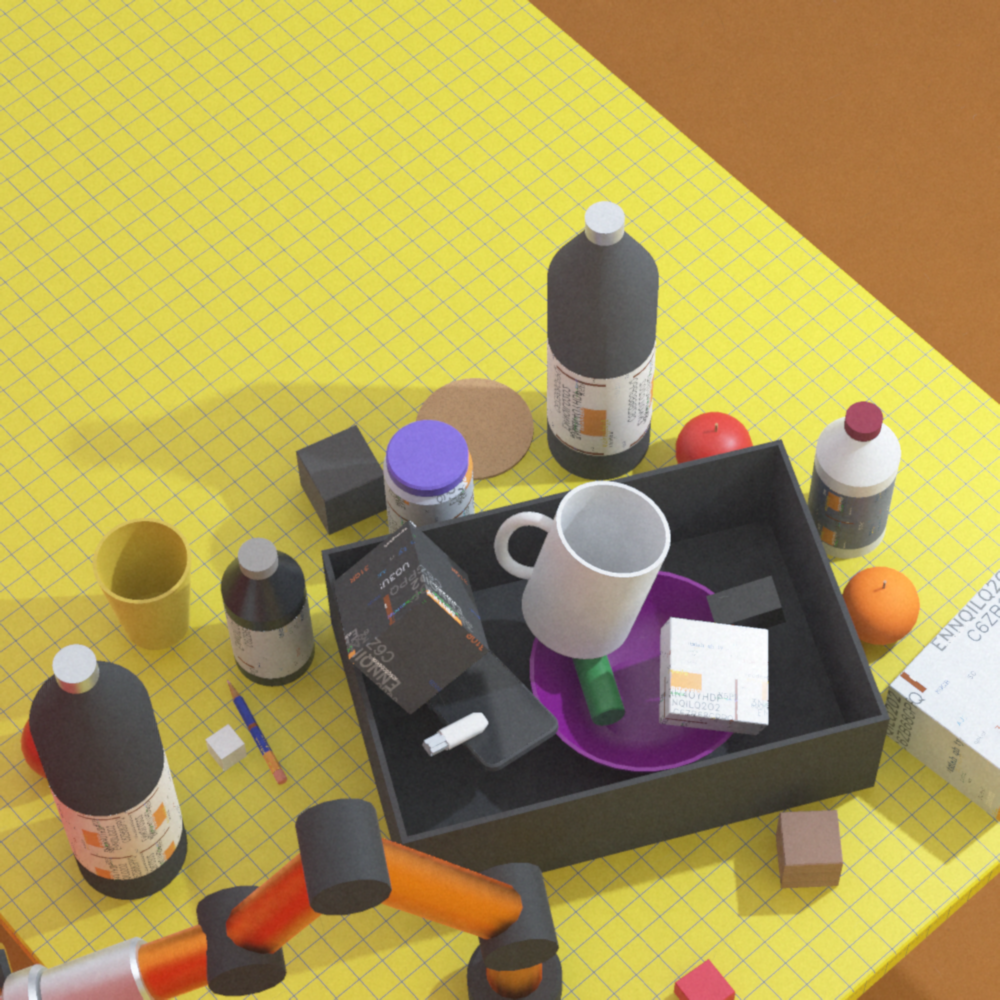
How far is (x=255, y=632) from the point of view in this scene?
2.19 m

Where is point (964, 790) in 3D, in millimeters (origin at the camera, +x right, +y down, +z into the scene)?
(366, 229, 2209)

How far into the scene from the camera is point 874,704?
213.5 cm

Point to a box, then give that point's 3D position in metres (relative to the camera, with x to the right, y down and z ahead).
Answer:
(409, 617), at (-0.067, 0.087, 2.078)

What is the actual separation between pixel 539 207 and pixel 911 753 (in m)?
0.62

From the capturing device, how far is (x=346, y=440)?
232.9cm

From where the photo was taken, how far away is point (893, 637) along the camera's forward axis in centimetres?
225.3

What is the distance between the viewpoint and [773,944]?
7.062ft

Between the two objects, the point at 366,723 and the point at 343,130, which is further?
the point at 343,130

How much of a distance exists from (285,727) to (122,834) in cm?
21.7

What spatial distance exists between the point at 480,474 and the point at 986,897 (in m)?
0.82

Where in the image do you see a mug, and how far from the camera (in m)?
(582, 592), 2.132 m

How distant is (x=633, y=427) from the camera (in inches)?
91.19

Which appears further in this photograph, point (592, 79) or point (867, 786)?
point (592, 79)

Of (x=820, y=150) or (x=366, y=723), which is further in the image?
(x=820, y=150)

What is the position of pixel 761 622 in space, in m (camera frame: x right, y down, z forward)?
(0.206, 0.097, 2.208)

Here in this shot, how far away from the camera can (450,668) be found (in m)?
2.11

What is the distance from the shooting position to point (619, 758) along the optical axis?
2.21 meters

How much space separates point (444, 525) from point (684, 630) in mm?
207
